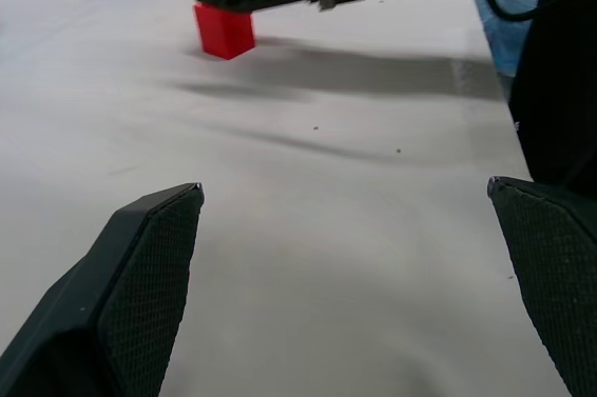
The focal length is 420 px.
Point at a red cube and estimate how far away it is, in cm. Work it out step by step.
Location: (225, 31)
Opposite edges: (199, 33), (252, 26)
Apparent size = sqrt((252 - 199)^2 + (33 - 26)^2) = 53 px
Actual size: about 4.0 cm
Depth = focal length * actual size / apparent size = 420 * 4.0 / 53 = 31.7 cm
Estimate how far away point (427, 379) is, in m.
0.117
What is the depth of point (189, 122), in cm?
23.7
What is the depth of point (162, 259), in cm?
7.6
